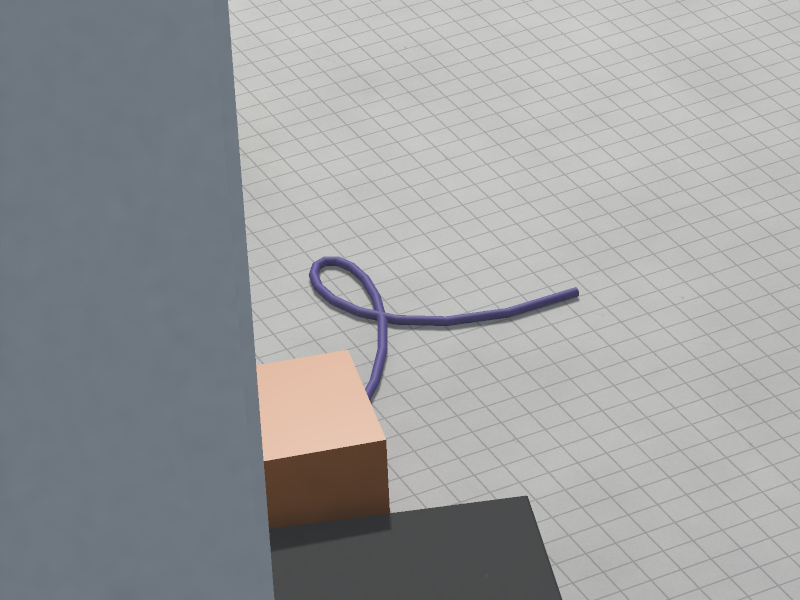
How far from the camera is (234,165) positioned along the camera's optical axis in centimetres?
52.1

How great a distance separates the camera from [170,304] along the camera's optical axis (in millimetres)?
527

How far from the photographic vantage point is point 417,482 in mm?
892

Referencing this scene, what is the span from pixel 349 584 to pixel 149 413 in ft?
0.923

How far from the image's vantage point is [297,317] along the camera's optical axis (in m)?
0.967

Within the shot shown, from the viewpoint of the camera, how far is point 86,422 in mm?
533

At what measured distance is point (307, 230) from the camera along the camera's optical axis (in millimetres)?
1010

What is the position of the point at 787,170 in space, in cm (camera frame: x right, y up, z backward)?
(12.7, 4.3, -103.0)

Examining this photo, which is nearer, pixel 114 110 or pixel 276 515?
pixel 114 110

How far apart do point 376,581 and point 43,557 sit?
10.79 inches

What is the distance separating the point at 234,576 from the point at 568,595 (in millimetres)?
297

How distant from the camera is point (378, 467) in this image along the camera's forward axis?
2.748 ft

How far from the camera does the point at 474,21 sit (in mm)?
1126

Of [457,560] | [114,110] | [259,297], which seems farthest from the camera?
[259,297]

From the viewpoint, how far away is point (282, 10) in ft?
3.736

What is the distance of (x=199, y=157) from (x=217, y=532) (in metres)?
0.076

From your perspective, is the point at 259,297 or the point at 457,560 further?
the point at 259,297

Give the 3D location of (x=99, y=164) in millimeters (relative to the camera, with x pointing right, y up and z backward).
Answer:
(-49, 22, -508)

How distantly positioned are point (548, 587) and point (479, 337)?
16.1cm

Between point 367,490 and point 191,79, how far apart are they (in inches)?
13.66

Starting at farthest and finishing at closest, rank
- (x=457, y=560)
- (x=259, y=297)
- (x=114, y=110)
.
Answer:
(x=259, y=297) > (x=457, y=560) > (x=114, y=110)

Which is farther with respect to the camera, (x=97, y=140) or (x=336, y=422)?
(x=336, y=422)

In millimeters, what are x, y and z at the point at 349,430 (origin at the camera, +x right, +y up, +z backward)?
(-14, -35, -837)
